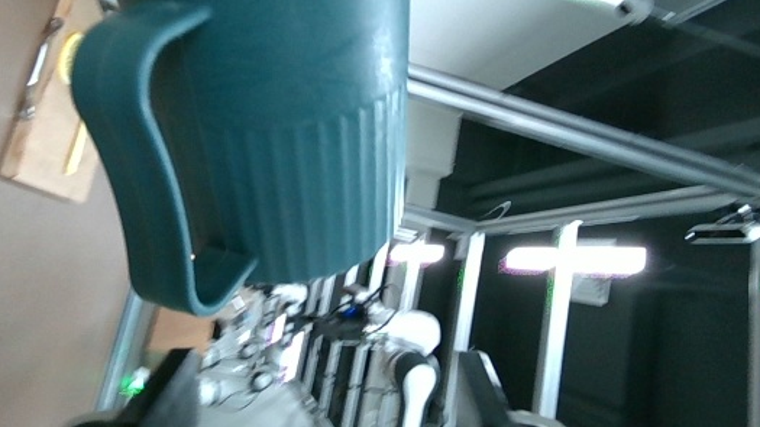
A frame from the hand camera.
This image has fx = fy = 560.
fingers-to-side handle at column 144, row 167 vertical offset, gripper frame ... 0.063 metres up
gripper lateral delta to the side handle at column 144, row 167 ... 0.038 metres to the left
